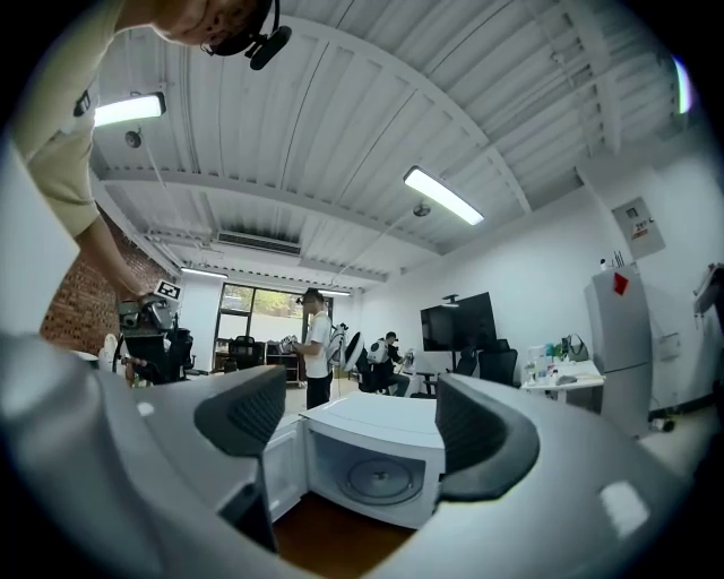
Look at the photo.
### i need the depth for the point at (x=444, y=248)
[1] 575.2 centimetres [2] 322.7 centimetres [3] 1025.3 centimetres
[2]

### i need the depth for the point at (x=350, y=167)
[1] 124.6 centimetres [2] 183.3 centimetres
[2]

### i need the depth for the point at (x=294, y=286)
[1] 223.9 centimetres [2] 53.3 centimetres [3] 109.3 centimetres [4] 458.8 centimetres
[4]

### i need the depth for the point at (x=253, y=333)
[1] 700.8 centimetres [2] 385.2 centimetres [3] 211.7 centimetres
[2]

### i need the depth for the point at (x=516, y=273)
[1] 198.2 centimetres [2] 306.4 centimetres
[1]

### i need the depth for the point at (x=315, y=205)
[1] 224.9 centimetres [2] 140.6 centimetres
[1]

